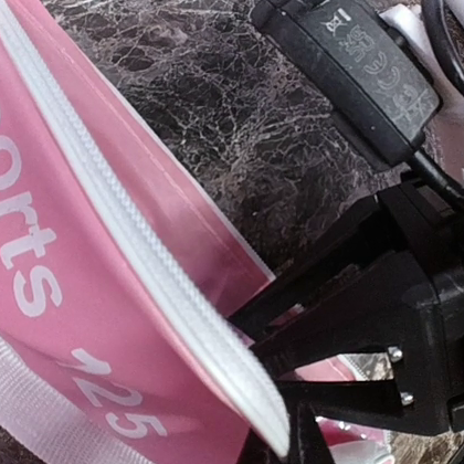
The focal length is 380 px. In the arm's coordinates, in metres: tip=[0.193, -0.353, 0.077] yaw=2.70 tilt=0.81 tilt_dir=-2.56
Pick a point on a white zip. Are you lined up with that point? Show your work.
White zip: at (233, 367)
Going straight down, the gripper lands at: (222, 391)
Offset right in the image ≈ -0.023 m (measured parallel to the ground, though from here the point appears right of the landing spot)
Offset up in the image ≈ 0.020 m
Image right, in the arm's axes = (cos(yaw), sin(yaw)) = (cos(2.70), sin(2.70)) = (-0.904, 0.427)
Image up, in the arm's axes = (-sin(yaw), cos(yaw)) = (-0.427, -0.904)
Move = offset right × image right + offset up × image up = -0.023 × (-0.904, 0.427) + 0.020 × (-0.427, -0.904) = (0.012, -0.028) m
New position = tip + move = (0.193, -0.353) + (0.012, -0.028) = (0.205, -0.381) m
Length of the move = √(0.012² + (-0.028)²) = 0.030 m
Lined up (within 0.02 m)? 0.030 ≥ 0.02, so no
